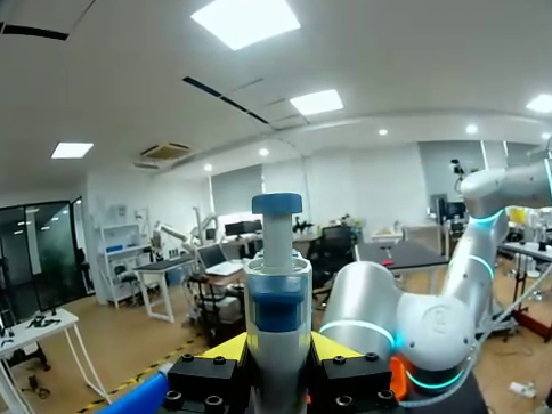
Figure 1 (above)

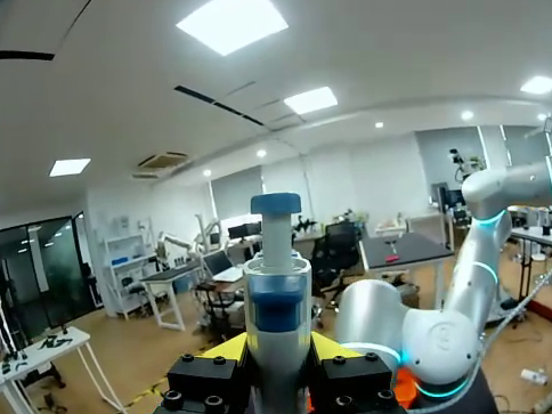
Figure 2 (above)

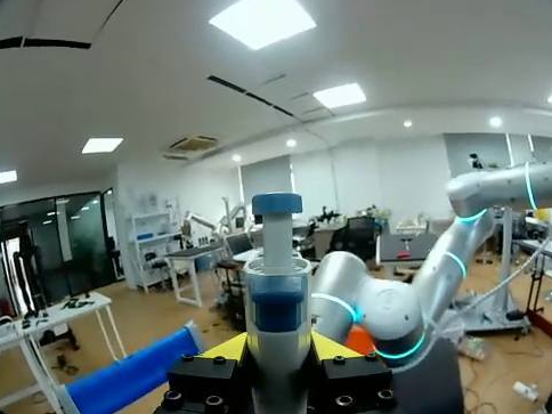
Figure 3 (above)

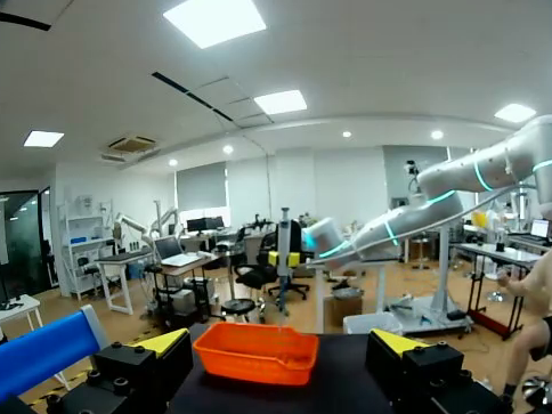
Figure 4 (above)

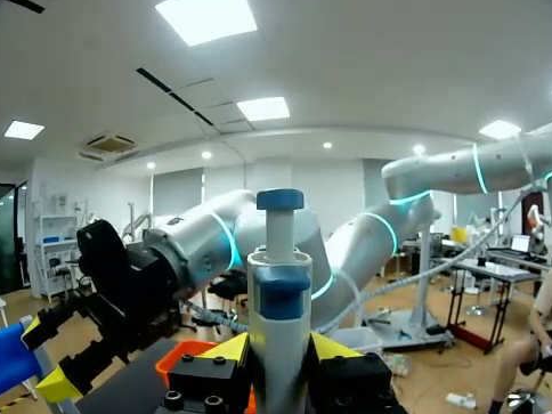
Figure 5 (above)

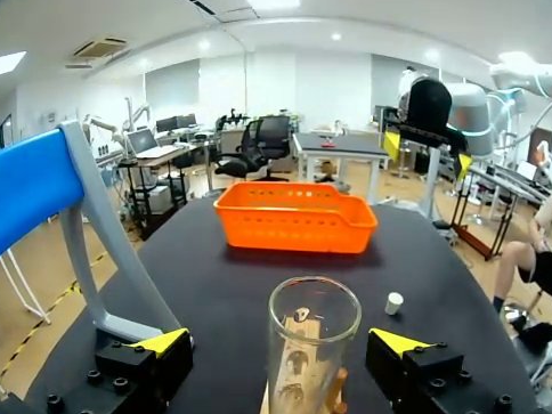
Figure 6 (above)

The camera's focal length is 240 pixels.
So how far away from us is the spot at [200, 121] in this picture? 5.33 m
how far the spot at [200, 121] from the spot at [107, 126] 3.46 m
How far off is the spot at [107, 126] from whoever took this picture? 2.06 m
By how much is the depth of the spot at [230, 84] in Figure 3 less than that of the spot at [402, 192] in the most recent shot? 0.84 m
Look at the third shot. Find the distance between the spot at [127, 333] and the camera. 2.22 m
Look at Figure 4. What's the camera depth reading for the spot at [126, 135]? 3.23 m
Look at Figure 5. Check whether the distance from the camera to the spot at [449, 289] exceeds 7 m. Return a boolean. false
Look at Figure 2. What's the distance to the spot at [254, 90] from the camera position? 2.45 m
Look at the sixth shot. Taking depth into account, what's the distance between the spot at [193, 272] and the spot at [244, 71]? 5.44 m
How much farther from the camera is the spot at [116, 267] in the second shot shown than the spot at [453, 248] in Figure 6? 1.84 m
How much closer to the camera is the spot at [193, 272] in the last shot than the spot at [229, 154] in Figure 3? 4.70 m
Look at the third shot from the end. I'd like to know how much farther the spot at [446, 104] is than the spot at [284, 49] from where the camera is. 0.76 m
